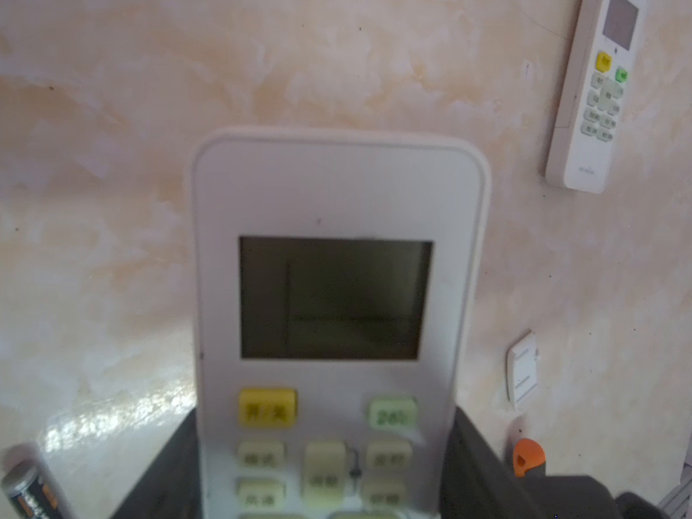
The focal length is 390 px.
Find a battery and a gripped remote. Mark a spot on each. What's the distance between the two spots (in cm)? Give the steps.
Battery: pixel (38, 507), depth ~ 13.6 cm
Gripped remote: pixel (340, 196), depth ~ 6.9 cm
Difference in the image plane ~ 14.3 cm
Depth difference = 13.6 - 6.9 = 6.7 cm
Straight-line distance = sqrt(difference in the image plane**2 + depth difference**2) = sqrt(14.3**2 + 6.7**2) = 15.8 cm
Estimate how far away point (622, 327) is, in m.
0.37
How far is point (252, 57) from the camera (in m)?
0.15
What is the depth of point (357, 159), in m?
0.07
